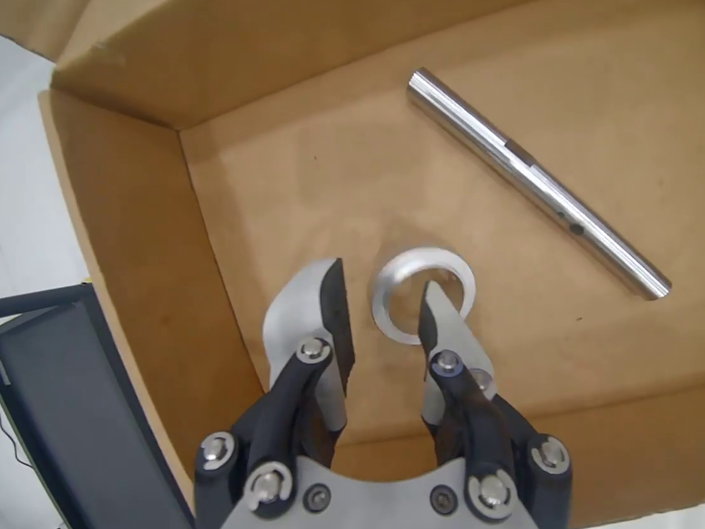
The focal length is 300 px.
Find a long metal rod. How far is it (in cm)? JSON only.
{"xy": [539, 182], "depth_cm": 13.8}
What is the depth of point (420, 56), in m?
0.14
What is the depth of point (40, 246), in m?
0.38
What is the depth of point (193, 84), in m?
0.13
